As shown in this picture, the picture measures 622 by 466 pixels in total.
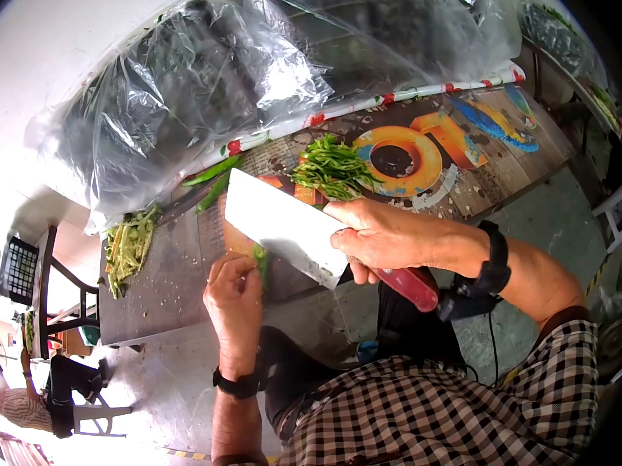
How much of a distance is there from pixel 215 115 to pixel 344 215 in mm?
348

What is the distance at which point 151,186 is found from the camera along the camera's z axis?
13.51 inches

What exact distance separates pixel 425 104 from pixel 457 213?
0.24 metres

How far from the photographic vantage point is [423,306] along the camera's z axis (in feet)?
0.72

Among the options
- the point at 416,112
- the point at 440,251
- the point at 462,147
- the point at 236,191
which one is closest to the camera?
the point at 440,251

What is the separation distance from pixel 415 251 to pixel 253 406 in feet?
0.89

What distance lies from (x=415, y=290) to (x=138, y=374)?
163.8cm

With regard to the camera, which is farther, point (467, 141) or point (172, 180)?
point (172, 180)

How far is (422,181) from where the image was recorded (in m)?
0.32

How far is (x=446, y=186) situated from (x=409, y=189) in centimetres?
6.1

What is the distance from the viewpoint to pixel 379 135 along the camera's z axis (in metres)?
0.36

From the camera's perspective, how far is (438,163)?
1.067 feet

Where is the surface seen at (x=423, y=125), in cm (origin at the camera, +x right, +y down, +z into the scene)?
(20.4, -18.9, 35.9)

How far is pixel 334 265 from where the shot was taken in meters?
0.26

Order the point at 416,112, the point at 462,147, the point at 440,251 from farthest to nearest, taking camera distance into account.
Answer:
the point at 416,112, the point at 462,147, the point at 440,251

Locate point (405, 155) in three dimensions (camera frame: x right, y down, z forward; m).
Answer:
(0.151, -0.122, 0.343)

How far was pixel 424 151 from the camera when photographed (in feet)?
1.11

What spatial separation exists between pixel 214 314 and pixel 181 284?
140 mm

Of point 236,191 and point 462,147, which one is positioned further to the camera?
point 462,147

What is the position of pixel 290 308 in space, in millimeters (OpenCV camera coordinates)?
(-90, 338, 1030)

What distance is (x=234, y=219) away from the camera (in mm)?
316

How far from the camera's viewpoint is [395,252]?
0.613 ft

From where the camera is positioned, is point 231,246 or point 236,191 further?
point 231,246
